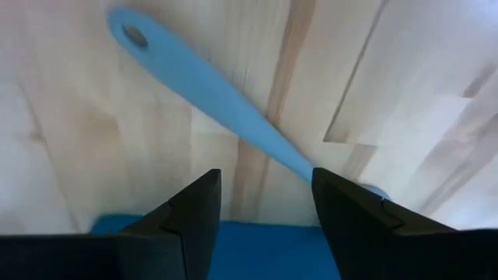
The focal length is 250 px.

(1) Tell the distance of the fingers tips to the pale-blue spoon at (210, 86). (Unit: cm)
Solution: approximately 6.3 cm
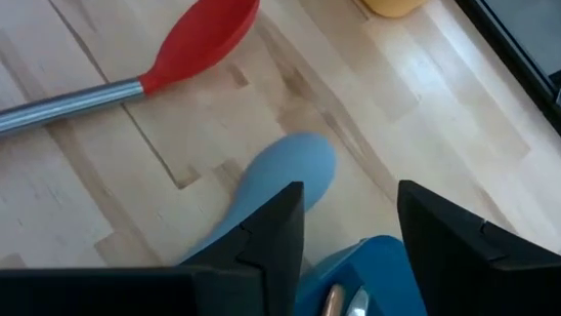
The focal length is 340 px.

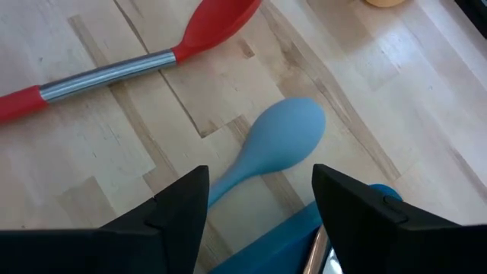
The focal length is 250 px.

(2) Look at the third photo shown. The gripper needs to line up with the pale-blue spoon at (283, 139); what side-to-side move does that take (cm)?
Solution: 2.5 cm right
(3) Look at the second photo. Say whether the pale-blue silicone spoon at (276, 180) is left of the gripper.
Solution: yes
